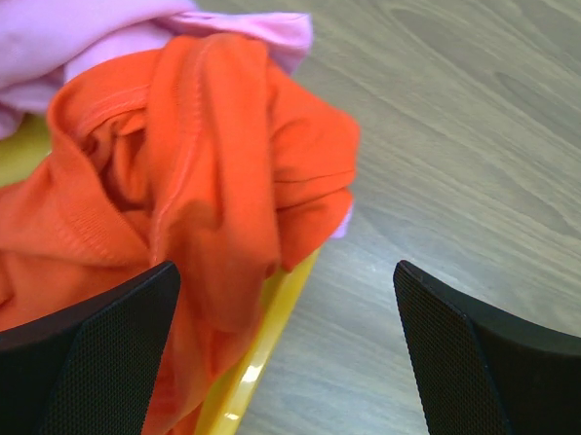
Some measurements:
Estimate how far from the lens the point at (4, 124) is. The point at (4, 124) appears at a camera distance of 8.2 inches.
At what distance from the camera does the point at (9, 44) appear? In camera coordinates, the point at (9, 44) has a depth of 6.4 inches.
Please tell me the depth of the point at (354, 2) as seen from the camera. In this image, the depth of the point at (354, 2) is roughly 10.8 inches.
What distance separates the point at (9, 44) from the point at (322, 282)? A straight line from the point at (9, 44) to the point at (322, 282) would be 8.0 inches long.
Which one is farther, camera-wise: the point at (197, 199) or the point at (299, 260)? Between the point at (299, 260) and the point at (197, 199), the one that lies farther from the camera is the point at (299, 260).
